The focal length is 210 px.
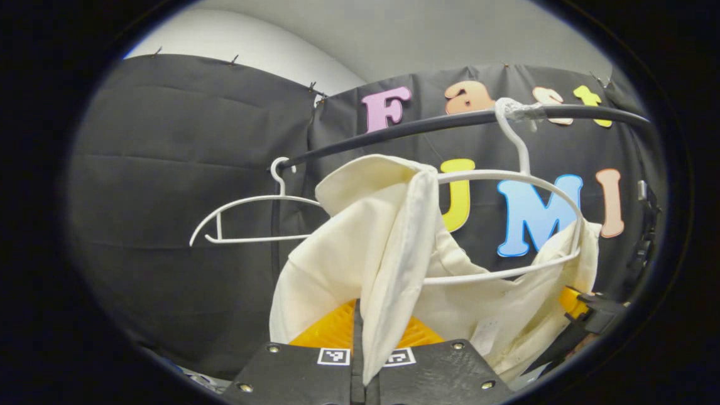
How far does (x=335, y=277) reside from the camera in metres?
0.124

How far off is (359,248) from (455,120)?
0.656 ft

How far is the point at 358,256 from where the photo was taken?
125 millimetres

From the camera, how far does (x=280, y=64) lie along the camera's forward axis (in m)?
1.491

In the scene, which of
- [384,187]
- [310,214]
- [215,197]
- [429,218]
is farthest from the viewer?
[310,214]

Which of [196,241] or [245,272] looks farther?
[245,272]

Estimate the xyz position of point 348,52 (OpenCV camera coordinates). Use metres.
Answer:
(-0.169, -2.300, 1.986)

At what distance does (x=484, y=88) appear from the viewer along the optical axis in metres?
0.714

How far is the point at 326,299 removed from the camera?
12.3 cm

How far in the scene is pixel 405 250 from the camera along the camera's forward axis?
0.098m

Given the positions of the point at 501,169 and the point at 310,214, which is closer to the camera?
the point at 501,169

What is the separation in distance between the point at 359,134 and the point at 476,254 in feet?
2.873

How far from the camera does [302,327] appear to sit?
10.7 centimetres

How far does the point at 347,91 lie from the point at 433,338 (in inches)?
55.05

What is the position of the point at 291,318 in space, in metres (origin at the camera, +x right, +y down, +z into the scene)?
(-0.046, 0.088, 0.108)

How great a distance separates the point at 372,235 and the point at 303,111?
53.05 inches

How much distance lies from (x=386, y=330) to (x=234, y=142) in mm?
1087

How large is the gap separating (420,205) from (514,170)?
81.5cm

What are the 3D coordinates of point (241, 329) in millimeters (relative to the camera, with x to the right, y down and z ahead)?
(-595, 727, 676)

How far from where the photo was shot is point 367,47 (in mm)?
1845

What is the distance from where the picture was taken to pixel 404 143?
2.923 ft

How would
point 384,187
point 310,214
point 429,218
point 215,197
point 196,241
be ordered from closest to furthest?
1. point 429,218
2. point 384,187
3. point 196,241
4. point 215,197
5. point 310,214

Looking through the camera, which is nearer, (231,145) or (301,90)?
(231,145)
